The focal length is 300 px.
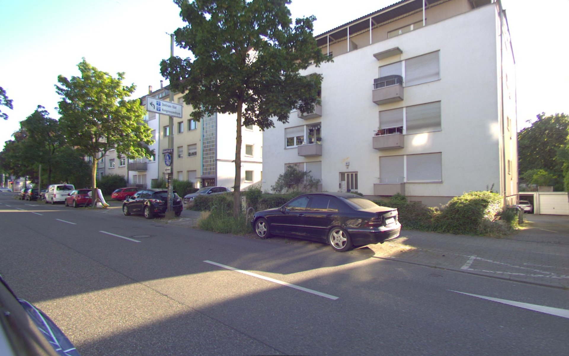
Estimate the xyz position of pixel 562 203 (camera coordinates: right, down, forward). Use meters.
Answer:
(28.85, 2.57, 30.24)

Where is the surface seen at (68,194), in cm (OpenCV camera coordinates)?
(-1714, 138, 2391)

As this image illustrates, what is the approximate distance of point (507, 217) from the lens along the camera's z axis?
1030 centimetres

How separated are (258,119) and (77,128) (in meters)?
16.6

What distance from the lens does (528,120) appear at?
5585 centimetres

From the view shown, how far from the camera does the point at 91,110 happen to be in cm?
2043

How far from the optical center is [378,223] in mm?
6792

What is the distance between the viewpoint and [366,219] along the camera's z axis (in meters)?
6.84

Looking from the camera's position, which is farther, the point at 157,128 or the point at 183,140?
the point at 157,128

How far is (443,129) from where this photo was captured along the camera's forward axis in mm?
16247

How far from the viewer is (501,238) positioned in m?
8.35

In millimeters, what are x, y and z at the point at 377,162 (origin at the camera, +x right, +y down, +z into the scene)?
(6195, -910, 18699)

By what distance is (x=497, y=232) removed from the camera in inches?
344

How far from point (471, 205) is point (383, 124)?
1015cm

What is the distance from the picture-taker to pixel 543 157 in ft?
175

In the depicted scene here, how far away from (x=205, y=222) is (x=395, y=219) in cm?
669

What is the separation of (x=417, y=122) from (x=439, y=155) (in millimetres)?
2242

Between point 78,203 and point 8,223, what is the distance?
473 inches

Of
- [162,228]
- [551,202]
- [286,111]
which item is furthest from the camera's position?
[551,202]

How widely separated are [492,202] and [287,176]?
43.3 ft

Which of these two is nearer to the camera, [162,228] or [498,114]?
[162,228]

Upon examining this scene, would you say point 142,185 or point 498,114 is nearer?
point 498,114

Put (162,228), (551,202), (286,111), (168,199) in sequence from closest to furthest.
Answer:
(286,111) < (162,228) < (168,199) < (551,202)
